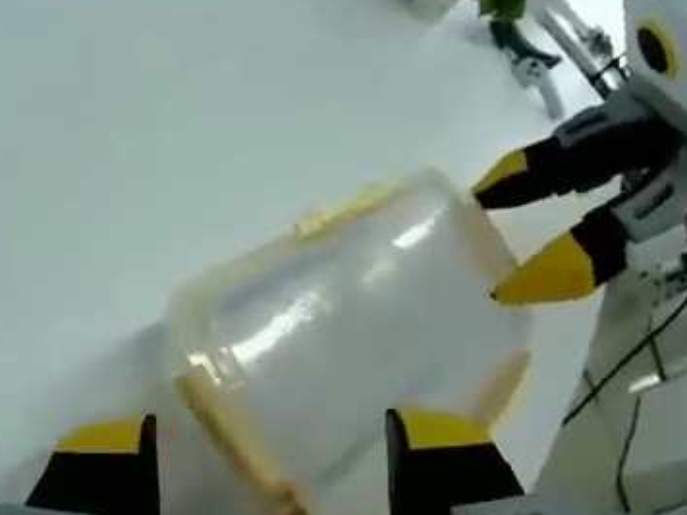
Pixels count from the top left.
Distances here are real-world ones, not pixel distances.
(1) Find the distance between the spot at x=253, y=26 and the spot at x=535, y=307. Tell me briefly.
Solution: ~36.2 cm
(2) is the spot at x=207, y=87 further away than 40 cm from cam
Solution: no
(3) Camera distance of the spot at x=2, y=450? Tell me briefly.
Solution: 11.0 cm from the camera.
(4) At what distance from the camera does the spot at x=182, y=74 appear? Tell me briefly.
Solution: About 24.4 cm.
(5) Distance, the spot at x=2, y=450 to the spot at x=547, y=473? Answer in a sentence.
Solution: I'd say 192.4 cm.
